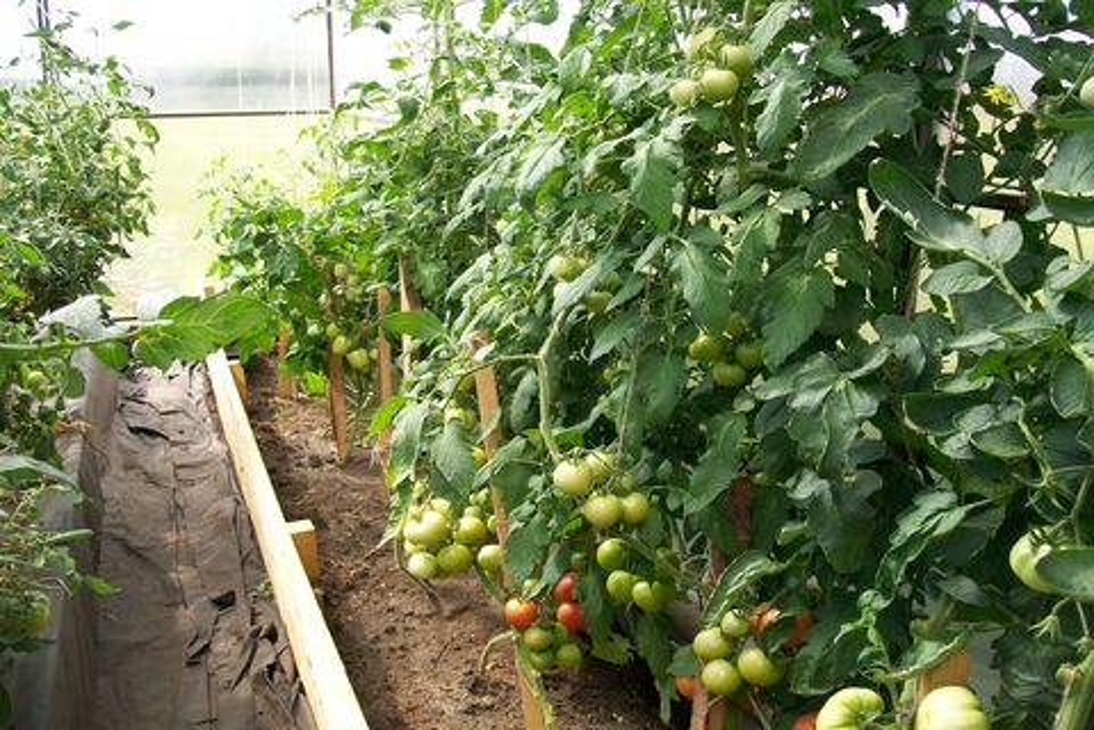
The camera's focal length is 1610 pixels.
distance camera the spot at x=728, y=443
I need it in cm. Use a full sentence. The spot at x=728, y=443 appears at a camera distance of 231.8 cm.
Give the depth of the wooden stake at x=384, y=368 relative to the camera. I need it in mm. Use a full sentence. The camera sees the wooden stake at x=384, y=368 at a depth of 3650 mm.
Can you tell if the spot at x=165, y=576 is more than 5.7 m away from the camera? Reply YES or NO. NO
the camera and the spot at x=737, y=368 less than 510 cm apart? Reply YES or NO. YES
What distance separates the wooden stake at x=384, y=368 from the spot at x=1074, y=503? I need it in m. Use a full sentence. From the wooden stake at x=384, y=368 to the spot at x=1074, y=503 it is 1.926 m.
